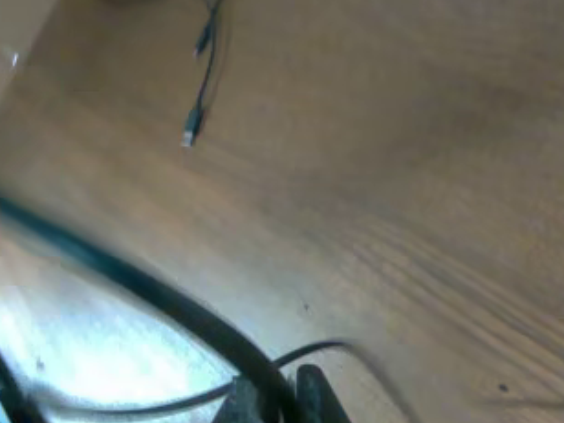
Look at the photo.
What's the range from the camera to the spot at <99, 325>? Use centimetres. -> 62.3 cm
From this vantage point, how far off is the spot at <376, 21>? Use centimetres. -> 51.0 cm
Please estimate how far the spot at <108, 295> lies from the spot at <363, 264>. Use centimetres. -> 30.7 cm
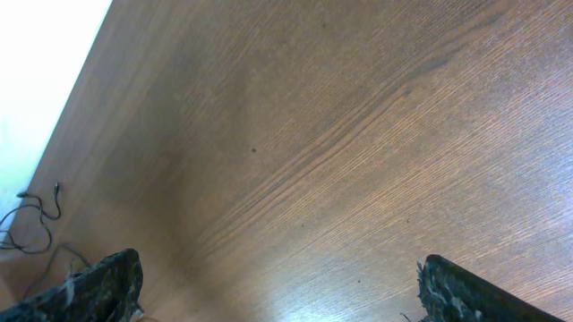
What's the range from the camera to the spot at <287, 148>? Use centimetres. -> 37.8 cm
From this vantage point, how far off is the spot at <332, 41>? Use centimetres. -> 33.0 cm
Please estimate how far the spot at <317, 145> lies from the spot at <83, 102>. Use centimetres. -> 46.8 cm
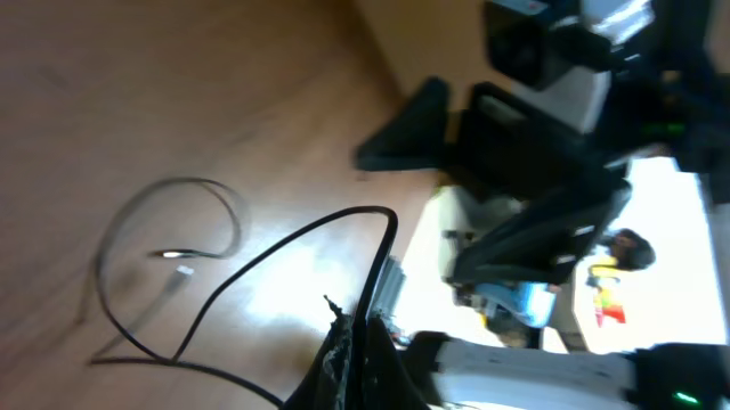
What's the range from the camera to the spot at <428, 277>? Use centimetres. -> 242.8 cm
From this vantage point, how far off is the spot at <313, 382>? Use centimetres. -> 6.4 cm
Please estimate how far the spot at <390, 76> lies from the spot at <438, 321>. Use centimetres. -> 200.8 cm
